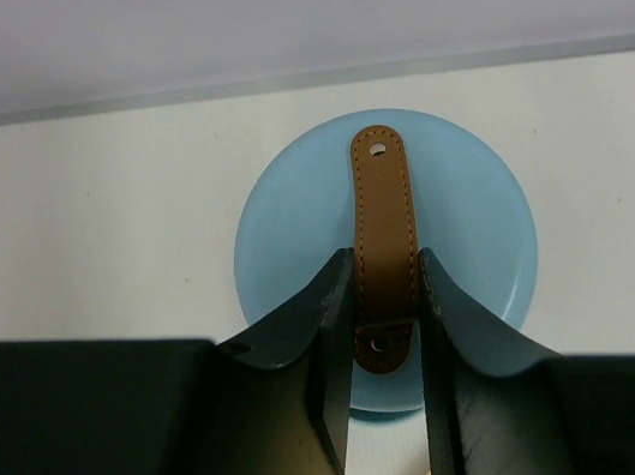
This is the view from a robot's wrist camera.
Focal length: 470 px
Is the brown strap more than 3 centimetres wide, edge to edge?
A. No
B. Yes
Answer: A. No
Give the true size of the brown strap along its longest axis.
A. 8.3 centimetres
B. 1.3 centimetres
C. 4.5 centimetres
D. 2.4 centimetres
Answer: A. 8.3 centimetres
